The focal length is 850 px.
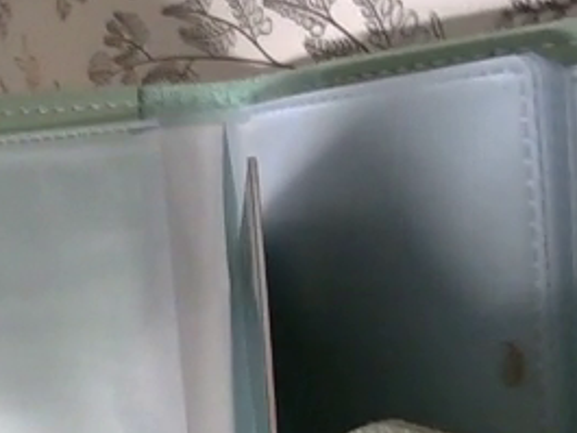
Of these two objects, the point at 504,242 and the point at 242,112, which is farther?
the point at 242,112

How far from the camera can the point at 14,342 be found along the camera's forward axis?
0.448ft

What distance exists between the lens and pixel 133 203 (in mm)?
127

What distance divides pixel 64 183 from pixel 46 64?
99 millimetres

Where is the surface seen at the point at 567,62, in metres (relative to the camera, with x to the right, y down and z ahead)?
(0.028, -0.016, 0.089)

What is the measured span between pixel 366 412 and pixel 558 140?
0.135 ft

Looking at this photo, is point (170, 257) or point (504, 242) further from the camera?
point (170, 257)

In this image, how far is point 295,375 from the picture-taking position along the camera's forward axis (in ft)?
0.381

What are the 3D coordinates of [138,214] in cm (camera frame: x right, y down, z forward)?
(-2.2, 0.0, 12.7)

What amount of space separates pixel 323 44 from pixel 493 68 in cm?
4.0

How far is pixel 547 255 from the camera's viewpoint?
8.7 centimetres

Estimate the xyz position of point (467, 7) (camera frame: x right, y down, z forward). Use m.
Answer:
(0.021, -0.025, 0.105)

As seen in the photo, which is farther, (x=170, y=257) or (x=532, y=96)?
(x=170, y=257)

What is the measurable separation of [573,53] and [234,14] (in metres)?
0.071

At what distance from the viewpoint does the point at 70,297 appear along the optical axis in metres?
0.134

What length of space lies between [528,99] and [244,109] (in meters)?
0.045

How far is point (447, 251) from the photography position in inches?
3.79

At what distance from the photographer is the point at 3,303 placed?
13.6 cm

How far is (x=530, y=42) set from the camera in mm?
93

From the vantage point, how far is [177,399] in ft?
0.425
